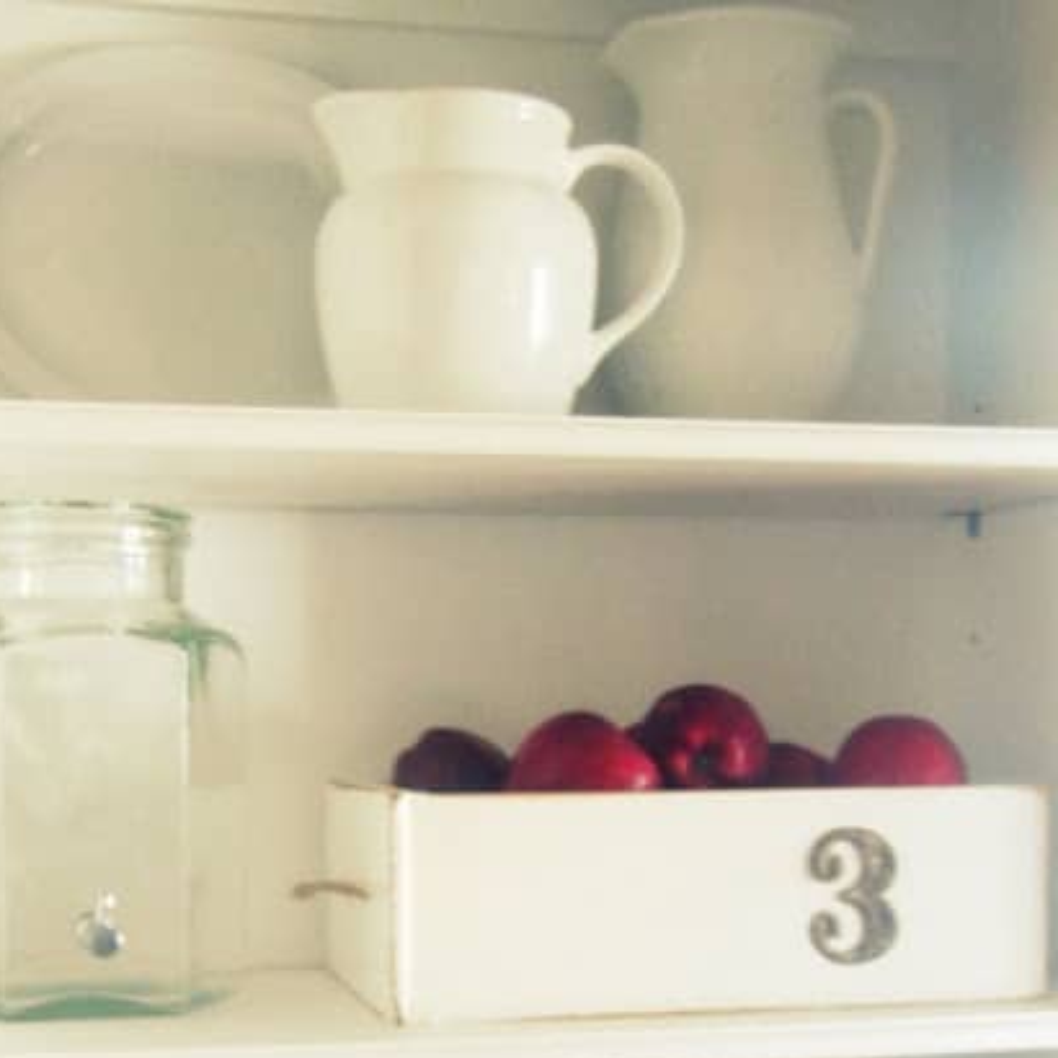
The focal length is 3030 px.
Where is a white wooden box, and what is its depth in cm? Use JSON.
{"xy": [682, 899], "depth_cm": 159.3}
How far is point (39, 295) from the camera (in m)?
1.718
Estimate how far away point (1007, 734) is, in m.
1.792
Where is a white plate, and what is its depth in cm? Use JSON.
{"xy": [145, 228], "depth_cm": 172.7}
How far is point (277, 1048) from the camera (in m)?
1.532
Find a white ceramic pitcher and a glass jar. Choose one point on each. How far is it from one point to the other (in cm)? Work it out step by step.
White ceramic pitcher: pixel (470, 251), depth ≈ 154.4 cm
Glass jar: pixel (68, 772), depth ≈ 167.4 cm
Gap across the image ≈ 34.4 cm
Depth gap = 167.4 - 154.4 = 13.0 cm
Straight-line distance = √(gap across the image² + depth gap²) = √(34.4² + 13.0²) = 36.8 cm
